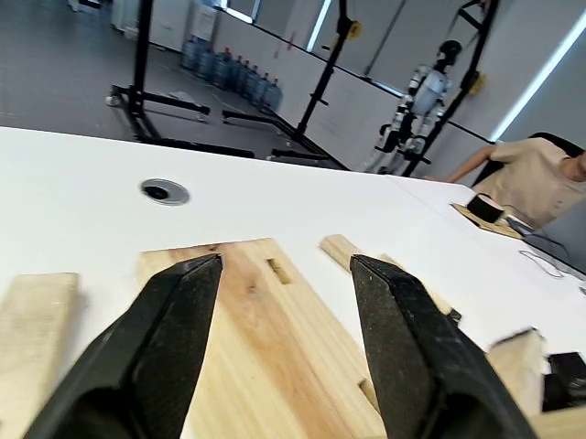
[request] From where this photo was taken, how far away is point x=501, y=214? Reply in plain English.
[reply] The camera is 82.8 cm from point x=501, y=214.
[request] If I'm looking through this camera, how far away is point x=237, y=417? Reply in plain English.
[reply] 16.1 cm from the camera.
[request] Measured from the camera, is point x=207, y=160 farther than point x=570, y=284? Write 1 for yes and 0 for no.
[reply] 0
